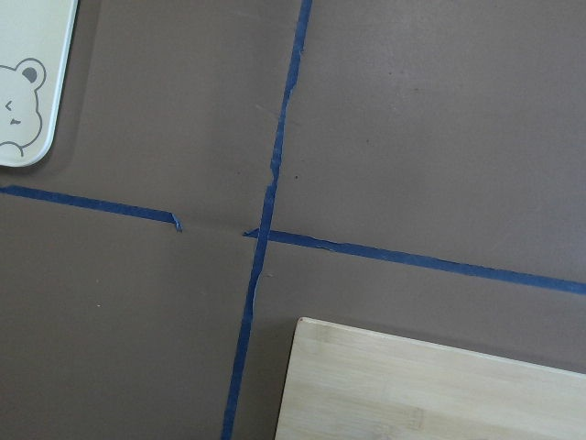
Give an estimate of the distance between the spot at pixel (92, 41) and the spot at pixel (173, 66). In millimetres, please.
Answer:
88 mm
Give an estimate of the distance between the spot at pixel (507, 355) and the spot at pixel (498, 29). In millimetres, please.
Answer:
299 mm
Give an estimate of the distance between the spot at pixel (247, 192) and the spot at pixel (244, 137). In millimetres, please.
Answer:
52 mm
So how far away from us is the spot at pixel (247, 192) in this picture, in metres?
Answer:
0.402 m
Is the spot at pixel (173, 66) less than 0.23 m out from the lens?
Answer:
No
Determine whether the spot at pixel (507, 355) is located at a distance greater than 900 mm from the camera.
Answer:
No
